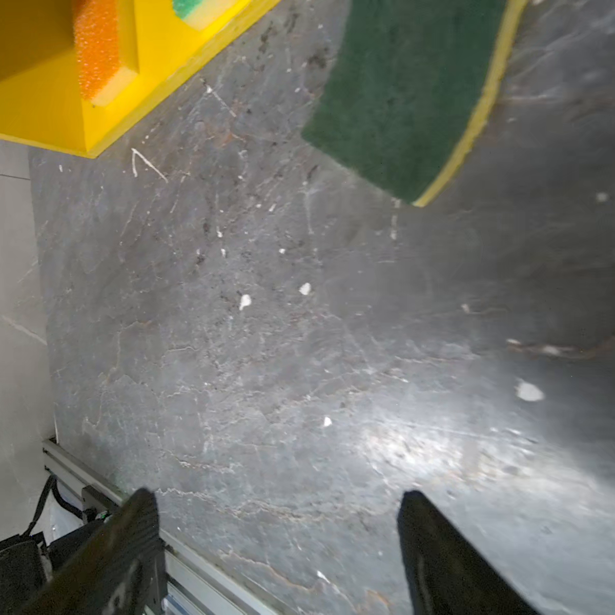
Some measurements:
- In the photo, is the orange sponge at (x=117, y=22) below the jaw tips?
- no
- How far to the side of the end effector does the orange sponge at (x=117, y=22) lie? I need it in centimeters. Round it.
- 12 cm left
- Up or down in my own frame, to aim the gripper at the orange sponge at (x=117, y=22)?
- up
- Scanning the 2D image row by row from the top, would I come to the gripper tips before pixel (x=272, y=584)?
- yes
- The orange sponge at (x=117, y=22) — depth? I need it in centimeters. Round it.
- 27 cm
